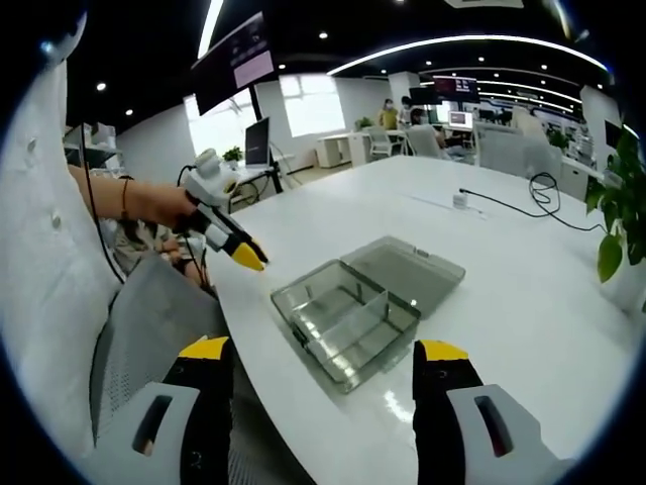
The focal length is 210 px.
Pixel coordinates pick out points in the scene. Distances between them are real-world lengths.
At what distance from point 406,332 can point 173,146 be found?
5.342m

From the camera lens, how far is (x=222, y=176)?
0.917 feet

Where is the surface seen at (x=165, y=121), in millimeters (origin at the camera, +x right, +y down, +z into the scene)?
(-3609, -2836, 3197)

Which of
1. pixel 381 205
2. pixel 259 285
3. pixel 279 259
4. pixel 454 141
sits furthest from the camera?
pixel 454 141

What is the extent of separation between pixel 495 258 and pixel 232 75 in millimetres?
1175

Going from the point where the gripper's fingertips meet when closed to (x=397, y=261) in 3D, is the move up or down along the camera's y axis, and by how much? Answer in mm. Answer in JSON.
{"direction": "up", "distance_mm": 39}

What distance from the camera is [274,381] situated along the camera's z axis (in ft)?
0.702

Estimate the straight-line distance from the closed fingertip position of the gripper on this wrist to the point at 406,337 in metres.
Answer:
0.119

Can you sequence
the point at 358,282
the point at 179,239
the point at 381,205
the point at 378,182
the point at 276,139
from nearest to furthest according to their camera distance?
1. the point at 358,282
2. the point at 381,205
3. the point at 378,182
4. the point at 179,239
5. the point at 276,139

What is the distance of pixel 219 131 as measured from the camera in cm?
389.2

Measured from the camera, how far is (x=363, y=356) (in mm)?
224

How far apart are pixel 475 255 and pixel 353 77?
6.676 meters

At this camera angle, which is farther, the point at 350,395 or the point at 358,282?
the point at 358,282

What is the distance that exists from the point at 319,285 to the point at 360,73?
22.247 feet

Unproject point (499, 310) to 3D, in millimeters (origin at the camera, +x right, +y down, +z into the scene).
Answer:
(248, 91, 216)

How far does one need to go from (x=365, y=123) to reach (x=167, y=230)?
433.1 cm

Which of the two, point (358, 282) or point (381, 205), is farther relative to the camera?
point (381, 205)

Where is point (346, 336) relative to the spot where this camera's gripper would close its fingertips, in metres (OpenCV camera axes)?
(0.023, 0.045, 0.110)

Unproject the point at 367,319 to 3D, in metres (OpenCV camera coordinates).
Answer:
(0.053, 0.088, 0.243)

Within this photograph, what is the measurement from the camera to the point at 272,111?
14.106 ft

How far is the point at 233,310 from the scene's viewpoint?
33.3 centimetres

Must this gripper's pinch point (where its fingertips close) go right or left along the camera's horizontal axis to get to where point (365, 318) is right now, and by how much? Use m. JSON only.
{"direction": "right", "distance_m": 0.045}

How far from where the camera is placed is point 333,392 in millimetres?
193

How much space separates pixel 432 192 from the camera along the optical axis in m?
0.608

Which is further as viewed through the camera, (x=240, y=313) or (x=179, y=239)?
(x=179, y=239)

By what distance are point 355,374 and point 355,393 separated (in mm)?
44

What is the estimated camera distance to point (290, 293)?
295mm
